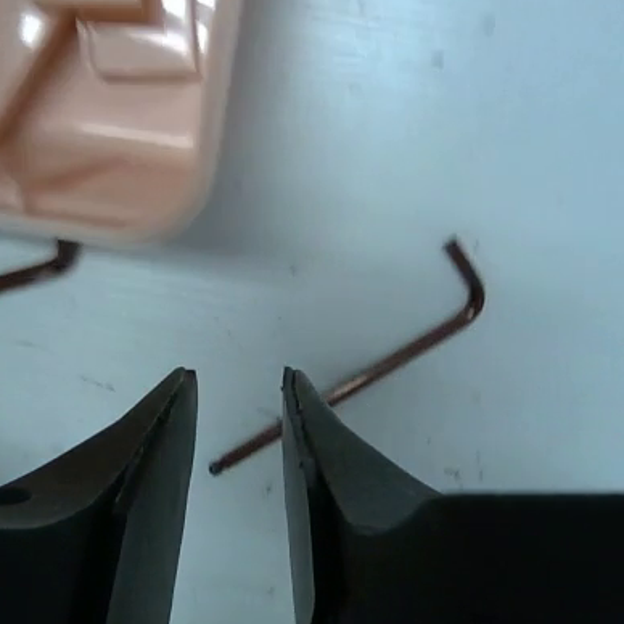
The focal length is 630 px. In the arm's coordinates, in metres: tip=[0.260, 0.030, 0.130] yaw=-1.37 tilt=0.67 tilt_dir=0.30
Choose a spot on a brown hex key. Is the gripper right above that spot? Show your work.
Brown hex key: pixel (65, 256)
Where the gripper would land: (272, 289)
Offset right in the image ≈ -0.088 m
Offset up in the image ≈ 0.013 m
Image right, in the arm's axes = (cos(yaw), sin(yaw)) = (cos(-1.37), sin(-1.37)) = (0.199, -0.980)
Image up, in the arm's axes = (-sin(yaw), cos(yaw)) = (0.980, 0.199)
Move = offset right × image right + offset up × image up = -0.088 × (0.199, -0.980) + 0.013 × (0.980, 0.199) = (-0.005, 0.089) m
Target = tip + move = (0.260, 0.030) + (-0.005, 0.089) = (0.255, 0.119) m
Distance to move = √((-0.005)² + 0.089²) = 0.089 m
Lined up (within 0.02 m)? 0.089 ≥ 0.02, so no
